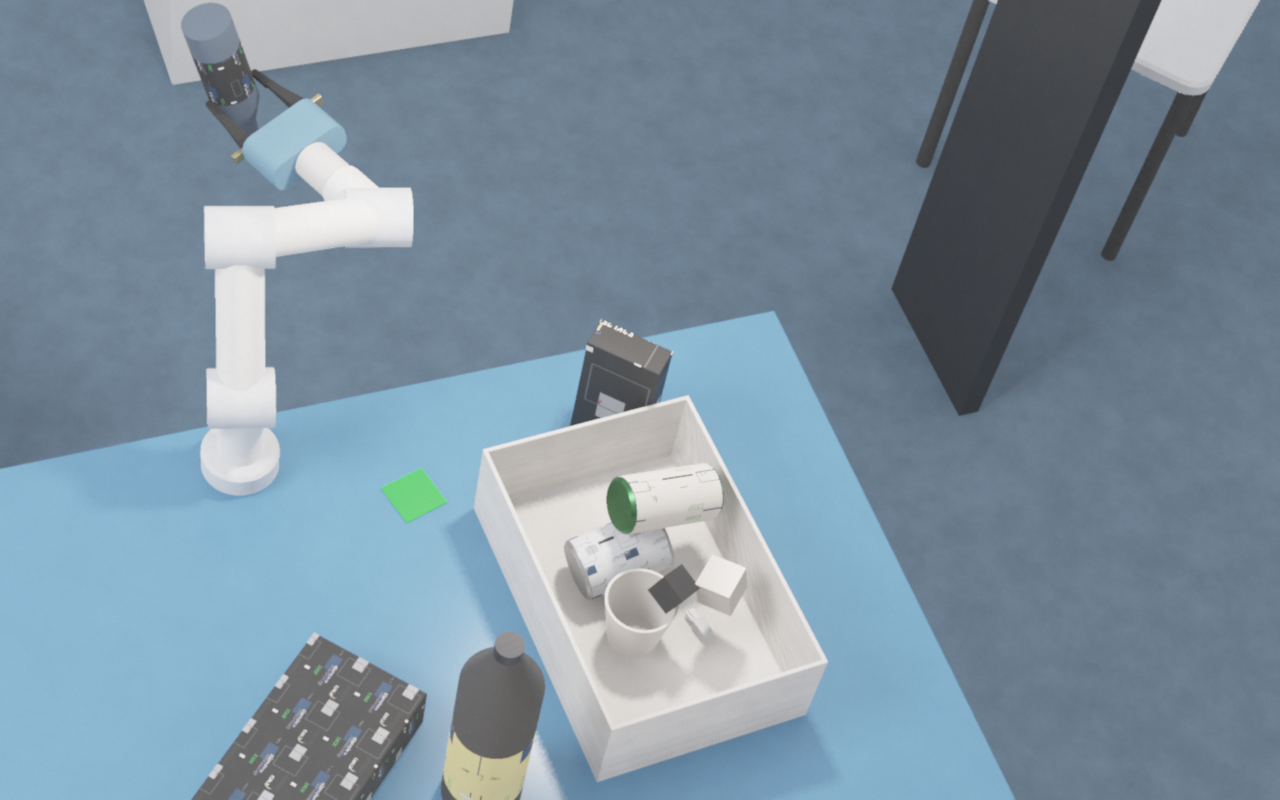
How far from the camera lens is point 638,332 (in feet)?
12.88

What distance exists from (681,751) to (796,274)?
1.63 m

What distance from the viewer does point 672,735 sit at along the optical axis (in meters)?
2.51

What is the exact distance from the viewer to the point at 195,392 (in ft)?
12.19

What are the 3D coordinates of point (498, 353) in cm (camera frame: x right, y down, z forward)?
(-23.7, -7.8, 385.3)

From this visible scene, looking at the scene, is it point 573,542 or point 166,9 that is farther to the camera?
point 166,9

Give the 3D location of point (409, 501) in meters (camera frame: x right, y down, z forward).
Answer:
(-0.272, 0.120, 2.711)

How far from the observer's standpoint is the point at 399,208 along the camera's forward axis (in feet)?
8.60

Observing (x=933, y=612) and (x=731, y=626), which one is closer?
(x=731, y=626)

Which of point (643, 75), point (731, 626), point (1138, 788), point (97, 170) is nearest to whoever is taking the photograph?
point (731, 626)

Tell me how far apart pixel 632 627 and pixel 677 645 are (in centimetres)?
5.6

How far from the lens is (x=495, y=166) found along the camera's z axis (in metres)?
4.10

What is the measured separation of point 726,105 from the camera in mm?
4277

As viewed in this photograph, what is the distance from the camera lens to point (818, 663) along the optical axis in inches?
99.30

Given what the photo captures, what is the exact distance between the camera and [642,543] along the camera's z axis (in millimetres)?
2625

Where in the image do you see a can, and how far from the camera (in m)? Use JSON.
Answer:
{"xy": [664, 498], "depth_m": 2.579}

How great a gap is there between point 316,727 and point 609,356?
0.55m

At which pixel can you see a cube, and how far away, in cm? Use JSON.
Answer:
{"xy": [673, 589], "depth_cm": 254.8}

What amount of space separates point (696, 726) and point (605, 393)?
1.410ft
